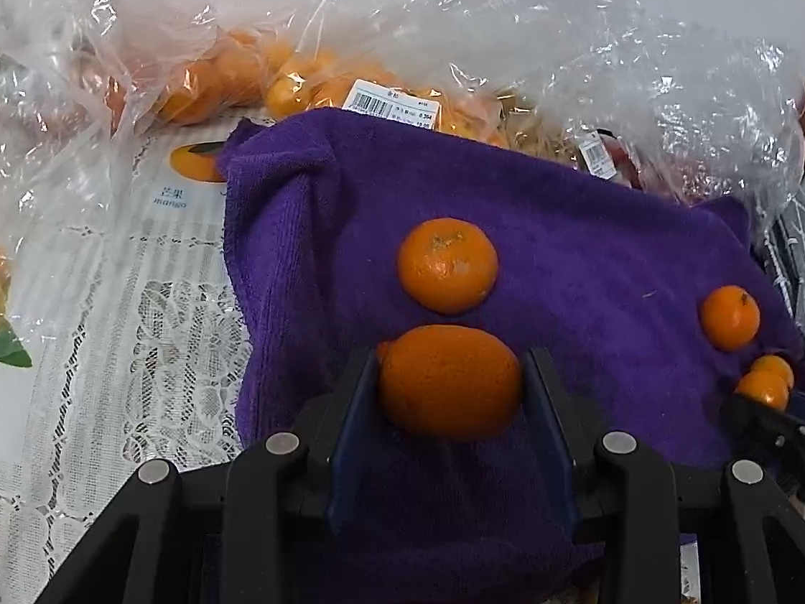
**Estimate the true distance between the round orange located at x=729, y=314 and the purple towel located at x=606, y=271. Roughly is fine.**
3 inches.

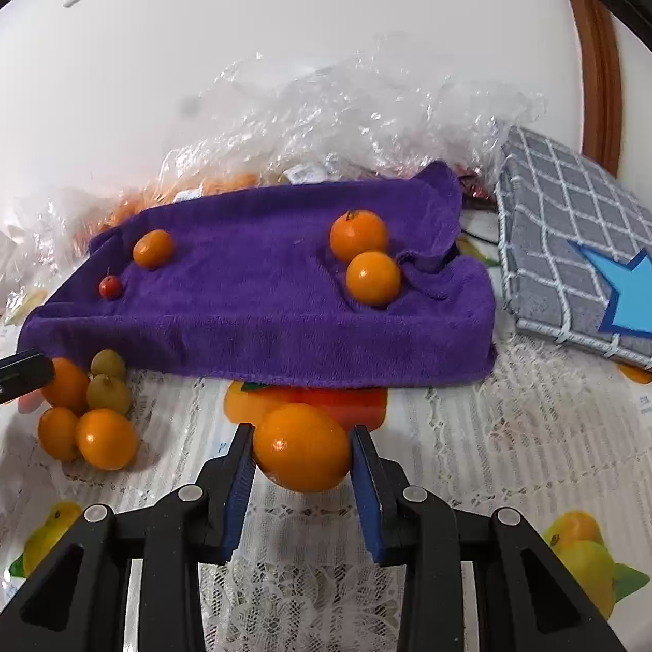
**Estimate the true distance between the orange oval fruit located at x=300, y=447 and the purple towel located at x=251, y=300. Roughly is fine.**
5 inches.

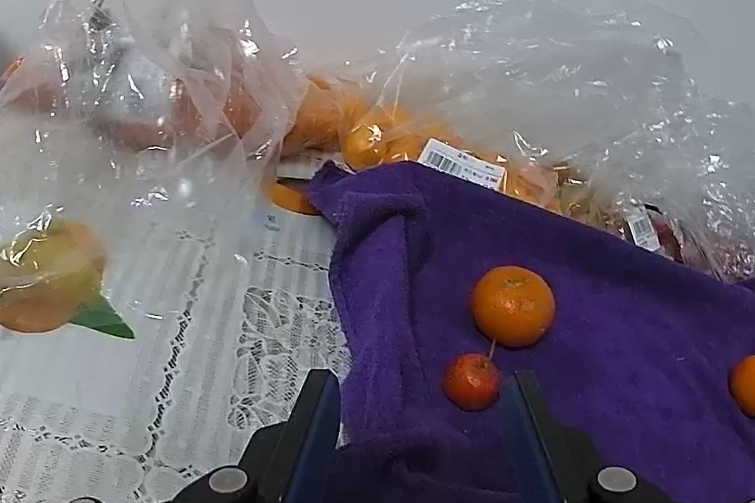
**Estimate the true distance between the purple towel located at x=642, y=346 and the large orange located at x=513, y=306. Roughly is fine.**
5 inches.

